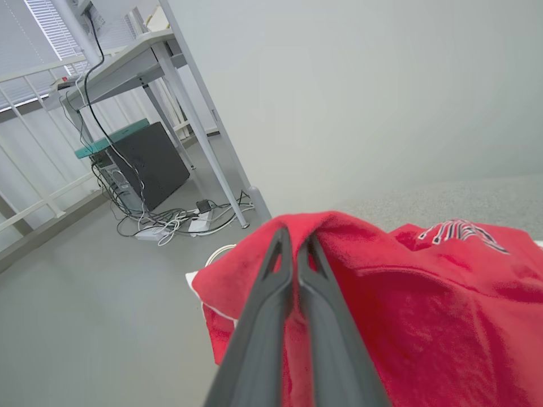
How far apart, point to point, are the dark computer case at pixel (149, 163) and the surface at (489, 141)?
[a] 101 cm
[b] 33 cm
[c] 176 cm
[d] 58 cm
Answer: c
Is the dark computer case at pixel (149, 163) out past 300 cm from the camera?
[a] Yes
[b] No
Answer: b
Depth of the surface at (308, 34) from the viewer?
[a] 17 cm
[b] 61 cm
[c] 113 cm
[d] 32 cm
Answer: b
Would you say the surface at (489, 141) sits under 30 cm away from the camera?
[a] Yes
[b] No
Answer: b
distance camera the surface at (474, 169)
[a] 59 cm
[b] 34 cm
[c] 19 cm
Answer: a
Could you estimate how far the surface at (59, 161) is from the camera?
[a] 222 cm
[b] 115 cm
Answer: a
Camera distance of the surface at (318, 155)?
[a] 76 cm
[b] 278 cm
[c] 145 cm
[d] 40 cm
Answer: a
